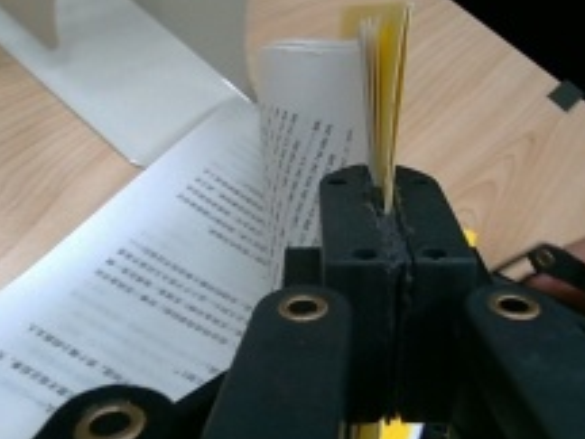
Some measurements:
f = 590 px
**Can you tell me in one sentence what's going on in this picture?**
A black gripper is pinching a stack of pages with a yellowish outer sheet, while printed pages lie open beside it on a light wood-grain surface.

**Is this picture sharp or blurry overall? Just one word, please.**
Blurry

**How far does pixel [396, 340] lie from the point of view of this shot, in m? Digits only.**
0.087

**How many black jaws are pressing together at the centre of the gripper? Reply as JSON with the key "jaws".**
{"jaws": 2}

